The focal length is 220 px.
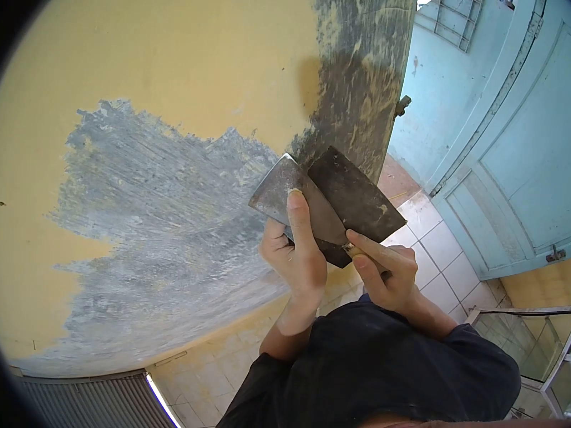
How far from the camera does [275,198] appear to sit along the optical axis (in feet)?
0.791

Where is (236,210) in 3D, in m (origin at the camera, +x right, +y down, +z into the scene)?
(-0.059, -0.004, 0.263)

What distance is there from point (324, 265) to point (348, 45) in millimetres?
228

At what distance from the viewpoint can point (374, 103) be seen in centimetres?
21.5

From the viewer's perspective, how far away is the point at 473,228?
105.8cm

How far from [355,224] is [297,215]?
0.246 feet

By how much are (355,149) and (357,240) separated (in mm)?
129

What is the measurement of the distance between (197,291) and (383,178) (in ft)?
5.943

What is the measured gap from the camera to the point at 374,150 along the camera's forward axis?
1.022 ft

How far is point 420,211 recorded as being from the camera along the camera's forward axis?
4.766 ft

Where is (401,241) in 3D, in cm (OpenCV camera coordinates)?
(81.4, 19.5, 139.2)

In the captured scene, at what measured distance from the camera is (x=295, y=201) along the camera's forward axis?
0.232 metres

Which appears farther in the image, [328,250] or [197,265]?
[197,265]

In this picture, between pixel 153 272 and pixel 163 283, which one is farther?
pixel 163 283

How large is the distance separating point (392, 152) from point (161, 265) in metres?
2.064

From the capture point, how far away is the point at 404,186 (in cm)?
181.9

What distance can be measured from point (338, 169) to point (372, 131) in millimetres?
88

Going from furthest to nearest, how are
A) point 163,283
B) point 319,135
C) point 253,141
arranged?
point 163,283, point 319,135, point 253,141

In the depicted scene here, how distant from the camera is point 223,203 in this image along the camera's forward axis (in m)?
0.238

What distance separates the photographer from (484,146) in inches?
28.24

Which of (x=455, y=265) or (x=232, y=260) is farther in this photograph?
(x=455, y=265)

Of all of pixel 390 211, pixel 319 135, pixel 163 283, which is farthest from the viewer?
pixel 163 283

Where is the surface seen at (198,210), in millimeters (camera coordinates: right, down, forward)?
(-94, -4, 224)
